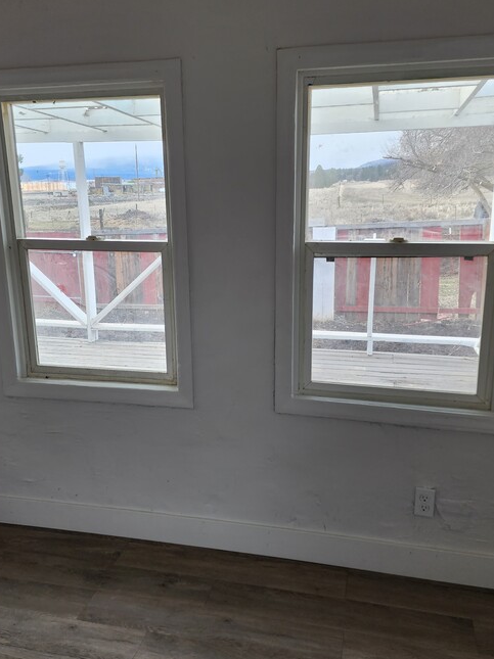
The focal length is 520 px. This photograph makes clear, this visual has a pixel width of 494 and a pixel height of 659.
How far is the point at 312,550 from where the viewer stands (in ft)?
7.70

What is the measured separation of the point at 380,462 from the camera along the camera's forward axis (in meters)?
2.21

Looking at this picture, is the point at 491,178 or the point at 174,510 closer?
the point at 491,178

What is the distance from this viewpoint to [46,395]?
2458 mm

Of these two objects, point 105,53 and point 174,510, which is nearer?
point 105,53

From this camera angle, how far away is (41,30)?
208 centimetres

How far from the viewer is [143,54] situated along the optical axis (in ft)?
6.67

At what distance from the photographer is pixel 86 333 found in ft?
7.95

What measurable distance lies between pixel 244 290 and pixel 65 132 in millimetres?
1027

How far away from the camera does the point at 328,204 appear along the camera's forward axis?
208cm

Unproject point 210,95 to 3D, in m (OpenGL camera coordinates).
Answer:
(-0.14, 0.91, -2.02)

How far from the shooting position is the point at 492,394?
2090 millimetres

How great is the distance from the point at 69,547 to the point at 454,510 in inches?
68.6

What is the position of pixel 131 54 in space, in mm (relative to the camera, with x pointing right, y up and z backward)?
(-455, 1082, -2041)

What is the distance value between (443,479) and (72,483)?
5.60 feet

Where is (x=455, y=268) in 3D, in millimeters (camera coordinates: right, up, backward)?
(802, 237, -2033)

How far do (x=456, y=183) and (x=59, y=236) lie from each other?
5.49 feet

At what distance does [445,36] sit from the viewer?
182cm

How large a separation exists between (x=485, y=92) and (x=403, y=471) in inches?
58.6

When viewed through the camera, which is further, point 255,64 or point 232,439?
point 232,439

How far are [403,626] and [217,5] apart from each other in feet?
8.02
